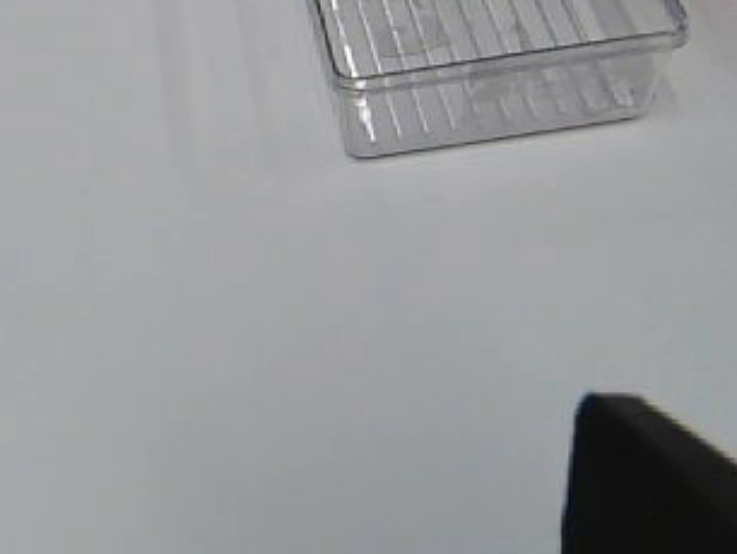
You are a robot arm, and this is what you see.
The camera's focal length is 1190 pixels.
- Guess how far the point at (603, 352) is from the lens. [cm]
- ~42.5 centimeters
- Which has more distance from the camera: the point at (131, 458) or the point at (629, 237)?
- the point at (629, 237)
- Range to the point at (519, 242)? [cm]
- ~45.3 centimeters
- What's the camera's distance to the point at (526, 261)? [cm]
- ~44.7 centimeters
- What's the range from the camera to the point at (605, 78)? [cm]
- ~46.6 centimeters
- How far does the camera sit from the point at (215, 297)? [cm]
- ~43.4 centimeters
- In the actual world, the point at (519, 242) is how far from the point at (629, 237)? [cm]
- ~4.0 centimeters
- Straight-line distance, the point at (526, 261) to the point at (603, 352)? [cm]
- ~4.4 centimeters
